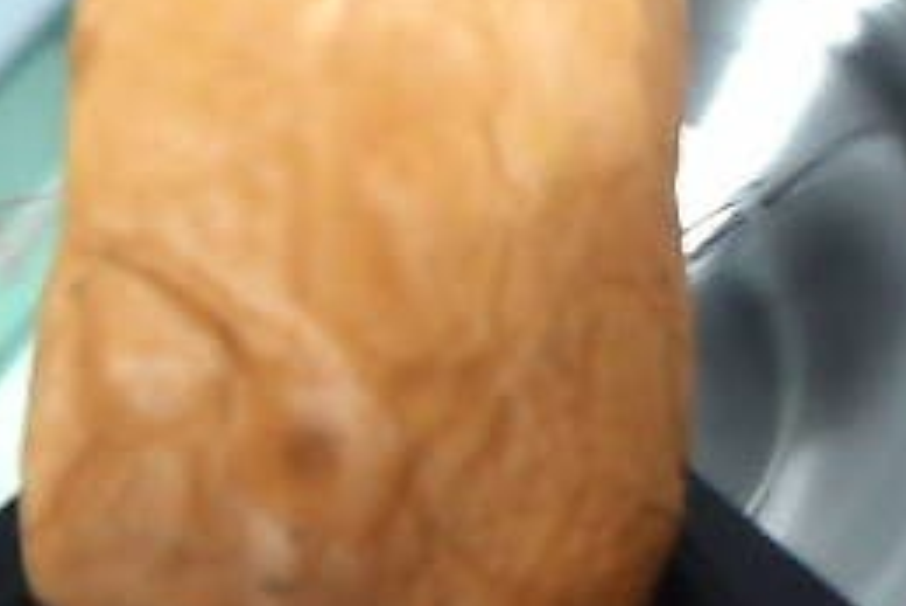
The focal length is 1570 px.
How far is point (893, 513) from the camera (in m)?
0.26
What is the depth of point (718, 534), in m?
0.11
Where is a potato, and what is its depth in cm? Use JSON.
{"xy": [358, 355], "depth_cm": 9.6}
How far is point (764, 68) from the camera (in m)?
0.29
